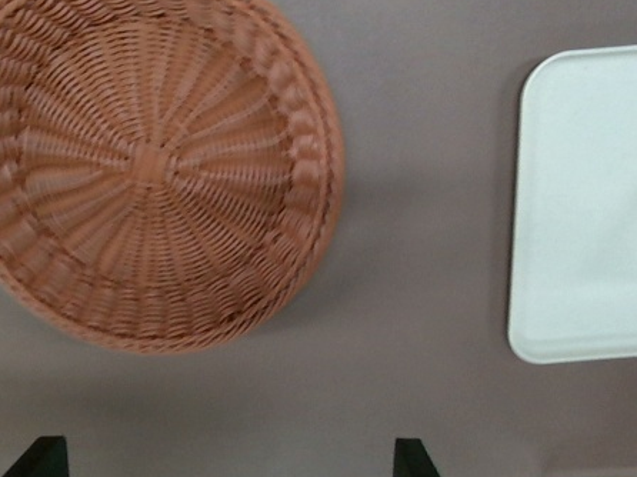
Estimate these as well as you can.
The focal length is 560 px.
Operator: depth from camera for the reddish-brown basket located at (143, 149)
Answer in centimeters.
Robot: about 43.2 cm
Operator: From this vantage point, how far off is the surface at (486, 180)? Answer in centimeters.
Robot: about 47.3 cm
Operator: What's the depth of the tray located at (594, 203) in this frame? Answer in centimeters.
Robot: about 48.4 cm
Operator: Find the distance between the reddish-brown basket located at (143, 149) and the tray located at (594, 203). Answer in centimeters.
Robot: about 37.5 cm
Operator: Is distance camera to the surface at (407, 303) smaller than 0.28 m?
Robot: nope
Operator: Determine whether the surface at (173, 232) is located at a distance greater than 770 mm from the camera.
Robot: nope
